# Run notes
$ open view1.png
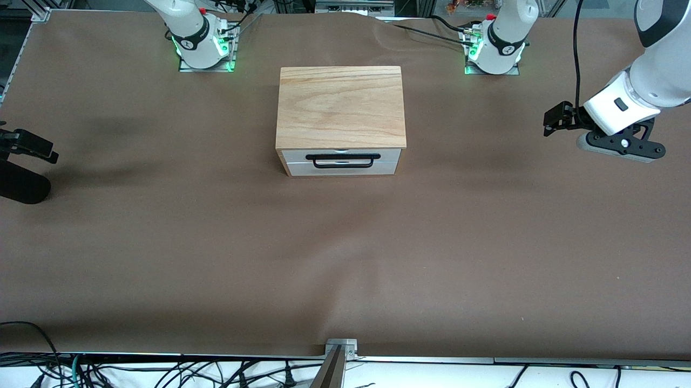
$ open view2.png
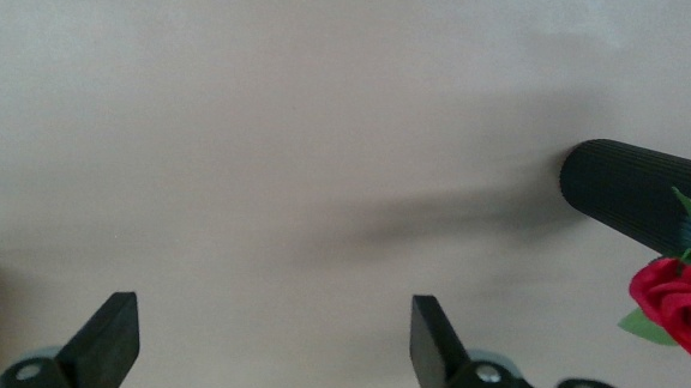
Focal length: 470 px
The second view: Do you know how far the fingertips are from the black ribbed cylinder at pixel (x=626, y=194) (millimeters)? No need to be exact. 437 millimetres.
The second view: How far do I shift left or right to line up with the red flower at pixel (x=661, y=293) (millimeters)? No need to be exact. I'd say 200 millimetres to the right.
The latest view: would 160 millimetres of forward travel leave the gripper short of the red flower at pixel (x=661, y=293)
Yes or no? no
